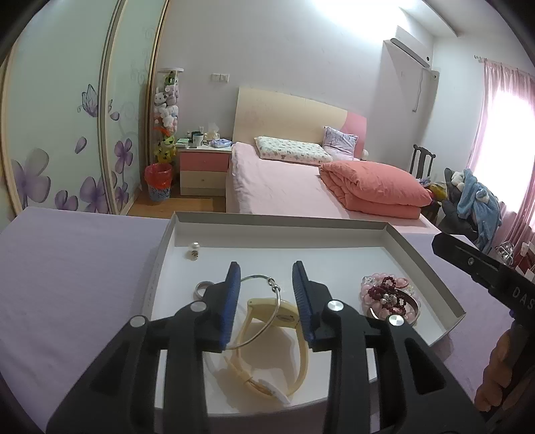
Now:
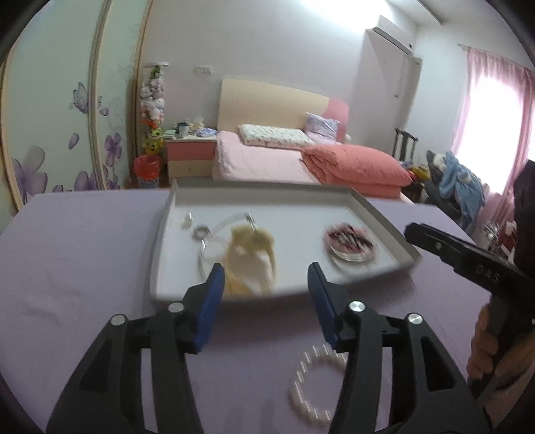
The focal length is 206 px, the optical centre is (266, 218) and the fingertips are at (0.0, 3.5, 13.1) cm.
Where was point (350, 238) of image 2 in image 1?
[392, 296]
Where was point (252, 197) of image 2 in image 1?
[268, 233]
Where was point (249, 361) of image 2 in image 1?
out of view
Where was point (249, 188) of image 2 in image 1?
[264, 223]
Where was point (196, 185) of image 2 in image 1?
[199, 220]
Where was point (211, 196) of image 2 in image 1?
[217, 232]
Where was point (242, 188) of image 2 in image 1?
[256, 224]
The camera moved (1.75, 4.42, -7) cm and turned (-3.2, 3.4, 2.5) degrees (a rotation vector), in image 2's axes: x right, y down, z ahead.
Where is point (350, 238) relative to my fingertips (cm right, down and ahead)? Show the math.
Match in image 1: (392, 296)
Lens distortion: too large to triangulate
Depth ≈ 26.3 cm
Right of the camera ≈ 11.4 cm
Down from the camera ≈ 2.8 cm
From the fingertips = (right, down, depth) − fingertips = (11.4, 2.8, 26.3) − (0.0, 3.5, 13.1) = (11.4, -0.7, 13.2) cm
Is that point where the fingertips would close? no
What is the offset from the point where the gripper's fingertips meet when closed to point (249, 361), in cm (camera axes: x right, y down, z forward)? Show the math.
Match in image 1: out of view, so can't triangulate
Depth ≈ 13.3 cm
Right of the camera ≈ -1.4 cm
Down from the camera ≈ 11.3 cm
From the fingertips = (right, down, depth) − fingertips = (-1.4, 11.3, 13.3) − (0.0, 3.5, 13.1) = (-1.4, 7.8, 0.2) cm
Is that point where the fingertips would close? no
